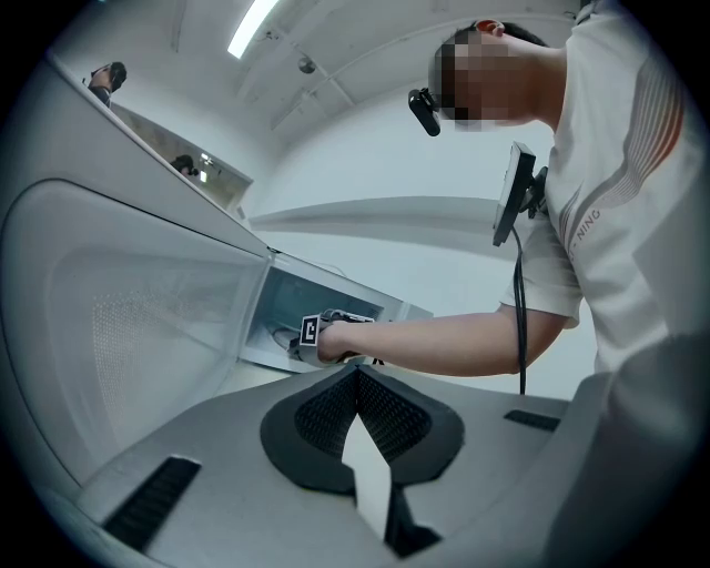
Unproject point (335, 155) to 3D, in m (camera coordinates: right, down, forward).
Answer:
(-0.182, -1.095, 1.215)

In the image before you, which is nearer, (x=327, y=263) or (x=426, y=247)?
(x=426, y=247)

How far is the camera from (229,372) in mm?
246

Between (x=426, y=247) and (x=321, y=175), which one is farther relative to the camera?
(x=321, y=175)

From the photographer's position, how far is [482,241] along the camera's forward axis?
60.6 centimetres

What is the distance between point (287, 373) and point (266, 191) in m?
2.662

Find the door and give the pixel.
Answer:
[134,323]

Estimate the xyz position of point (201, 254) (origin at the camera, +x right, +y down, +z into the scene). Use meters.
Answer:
(-0.113, -0.022, 0.095)

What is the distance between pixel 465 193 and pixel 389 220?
44.1 centimetres

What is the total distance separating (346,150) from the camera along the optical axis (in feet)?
3.754

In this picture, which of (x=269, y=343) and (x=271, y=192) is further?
(x=271, y=192)

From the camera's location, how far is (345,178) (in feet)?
3.310

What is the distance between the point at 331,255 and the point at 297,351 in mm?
884

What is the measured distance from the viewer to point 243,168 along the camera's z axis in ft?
6.854

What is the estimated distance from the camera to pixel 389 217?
0.909 m

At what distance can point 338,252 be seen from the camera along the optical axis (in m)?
1.084

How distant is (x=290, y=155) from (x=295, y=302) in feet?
8.750

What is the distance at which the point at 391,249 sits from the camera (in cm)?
86.3
